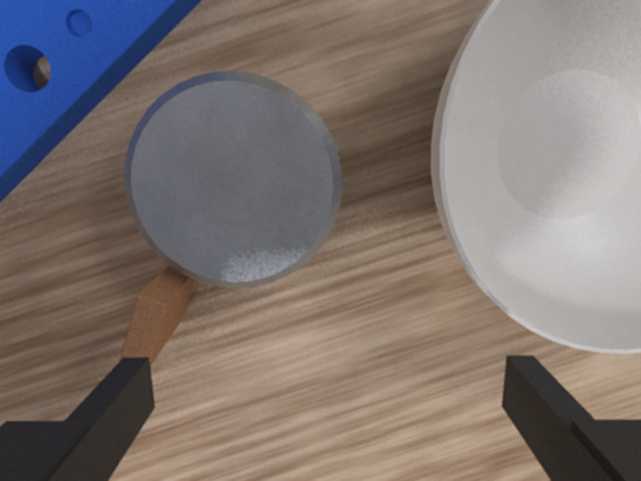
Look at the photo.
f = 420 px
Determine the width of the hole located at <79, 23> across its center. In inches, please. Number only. 0.4
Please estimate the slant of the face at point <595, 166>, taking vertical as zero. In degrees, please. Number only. 90
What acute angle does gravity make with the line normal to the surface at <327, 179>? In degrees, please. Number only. 1
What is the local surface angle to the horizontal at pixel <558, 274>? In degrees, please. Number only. 36
